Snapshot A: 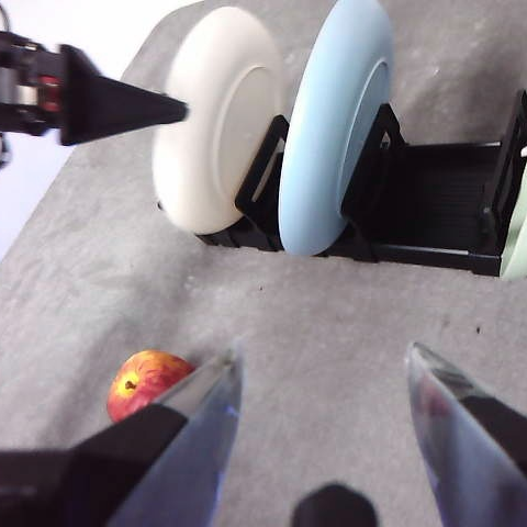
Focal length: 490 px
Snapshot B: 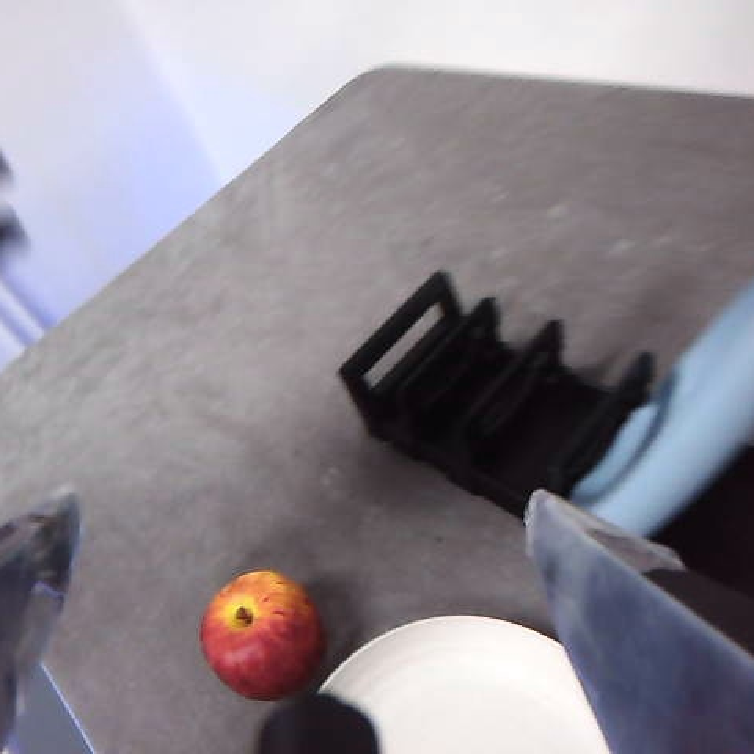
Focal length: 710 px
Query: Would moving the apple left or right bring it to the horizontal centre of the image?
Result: Right
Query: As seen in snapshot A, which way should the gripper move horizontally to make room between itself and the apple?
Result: Right
